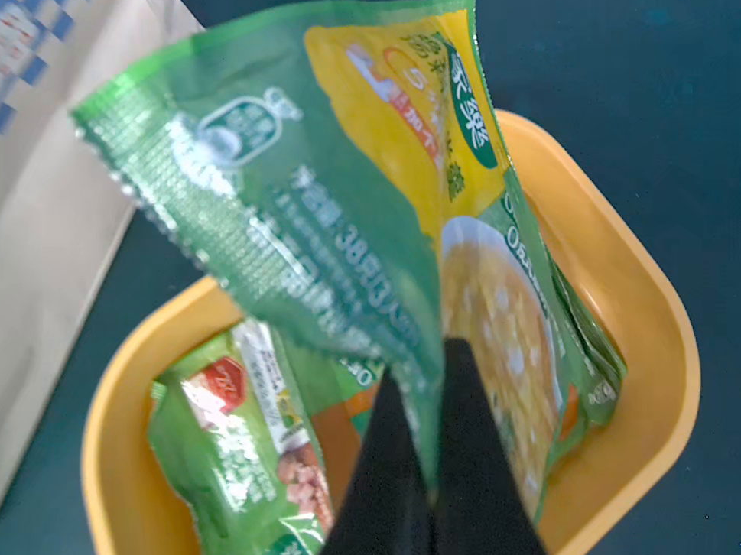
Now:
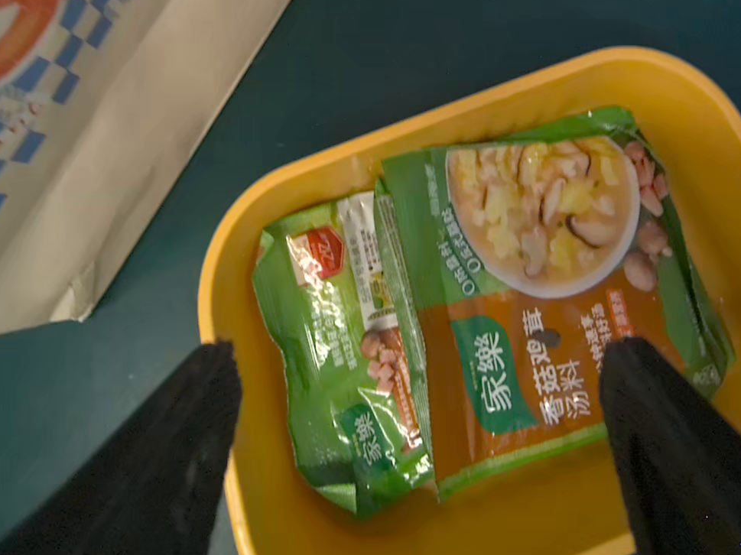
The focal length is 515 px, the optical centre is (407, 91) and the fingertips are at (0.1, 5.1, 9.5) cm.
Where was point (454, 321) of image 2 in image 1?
[354, 416]
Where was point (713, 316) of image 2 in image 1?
[598, 333]
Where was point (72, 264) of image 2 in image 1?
out of view
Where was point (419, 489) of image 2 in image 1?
out of view
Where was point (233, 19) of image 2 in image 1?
[102, 176]
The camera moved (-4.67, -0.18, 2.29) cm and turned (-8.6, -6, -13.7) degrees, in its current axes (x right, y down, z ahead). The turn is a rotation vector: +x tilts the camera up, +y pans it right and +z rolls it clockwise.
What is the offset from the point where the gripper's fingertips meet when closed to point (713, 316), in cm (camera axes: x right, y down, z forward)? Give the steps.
Match in image 1: (598, 333)
Lens distortion: small
With the camera's turn undone = (598, 333) rotated by (8.6, 6, 13.7) degrees = (594, 295)
Parallax in x = 594 - 713 = -119 px
Pixels from centre = 594 - 407 = 187 px
Depth = (focal length · move right - pixels from centre · move ahead) / parallax = (515 · (-4.67) - 187 · 2.29) / (-119) = (-2405.05 - 428.23) / (-119) = -2833.28 / (-119) = 23.8 cm
Right of the camera ≈ 14.1 cm
Down from the camera ≈ 9.8 cm
From the fingertips = (right, down, depth) - fingertips = (14.1, 9.8, 23.8) - (0.1, 5.1, 9.5) = (14.0, 4.7, 14.3) cm
Between the fingers? no
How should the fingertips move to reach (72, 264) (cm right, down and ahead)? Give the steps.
Match in image 1: out of view, so can't triangulate
Depth by eye ≈ 24.5 cm
Right of the camera ≈ -16.0 cm
Down from the camera ≈ 7.7 cm
From the fingertips = (right, down, depth) - fingertips = (-16.0, 7.7, 24.5) - (0.1, 5.1, 9.5) = (-16.1, 2.6, 15.0) cm
Between the fingers? no
